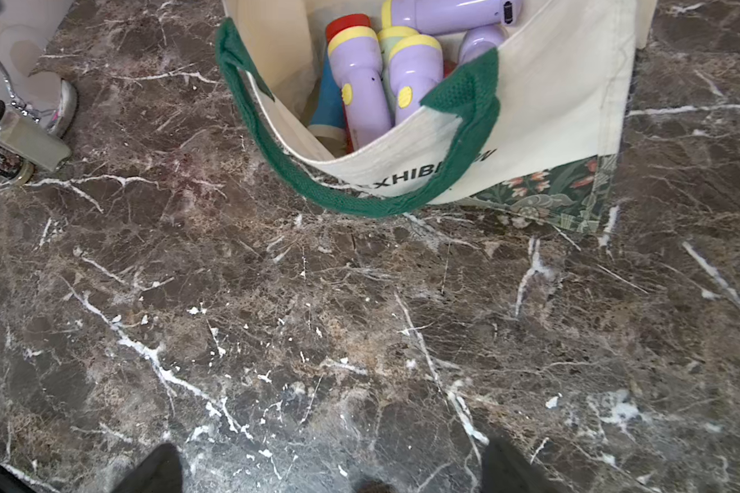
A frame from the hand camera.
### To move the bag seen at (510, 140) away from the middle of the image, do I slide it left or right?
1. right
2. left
1. right

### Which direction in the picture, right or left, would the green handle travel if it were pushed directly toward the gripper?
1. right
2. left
2. left

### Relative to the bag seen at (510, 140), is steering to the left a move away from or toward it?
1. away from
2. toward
1. away from

